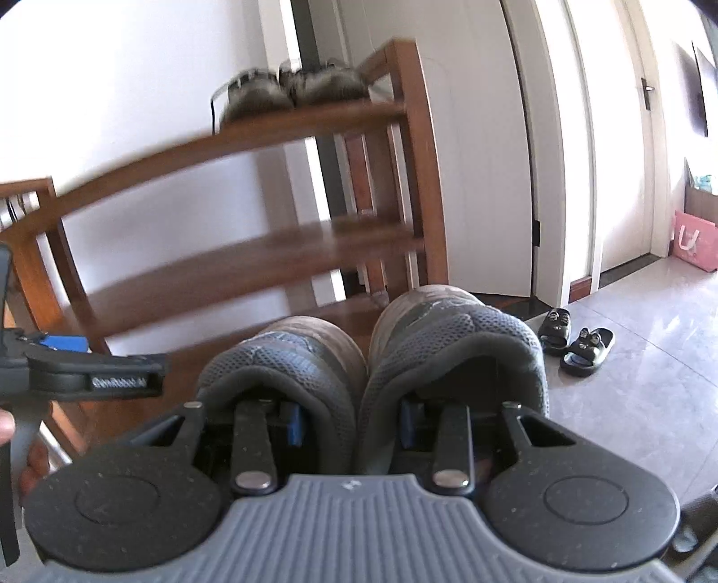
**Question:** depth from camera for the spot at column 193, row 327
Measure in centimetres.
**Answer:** About 75.8 cm from the camera.

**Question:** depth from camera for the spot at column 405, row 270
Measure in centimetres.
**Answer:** About 57.9 cm from the camera.

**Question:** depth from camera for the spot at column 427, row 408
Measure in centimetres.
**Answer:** About 9.1 cm from the camera.

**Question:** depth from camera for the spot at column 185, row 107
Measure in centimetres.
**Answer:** About 57.4 cm from the camera.

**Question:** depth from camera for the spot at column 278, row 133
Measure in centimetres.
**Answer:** About 35.9 cm from the camera.

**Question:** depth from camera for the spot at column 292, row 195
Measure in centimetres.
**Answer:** About 71.8 cm from the camera.

